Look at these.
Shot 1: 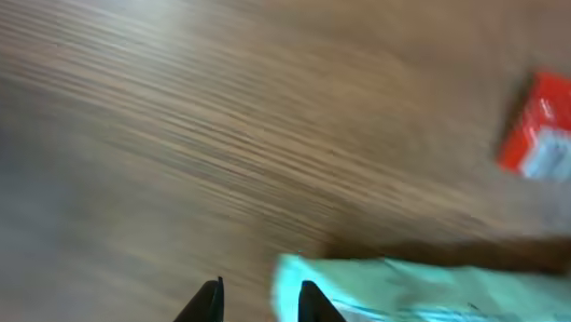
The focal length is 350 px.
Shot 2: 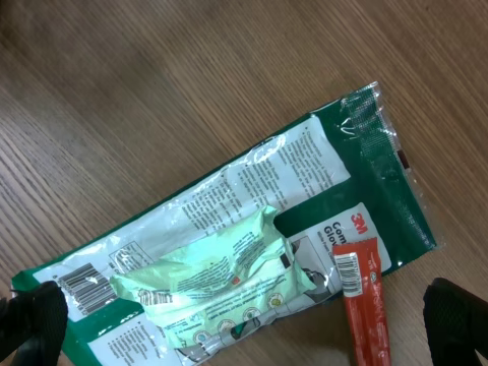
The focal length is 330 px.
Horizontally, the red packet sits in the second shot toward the right.
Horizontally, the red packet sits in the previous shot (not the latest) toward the right.
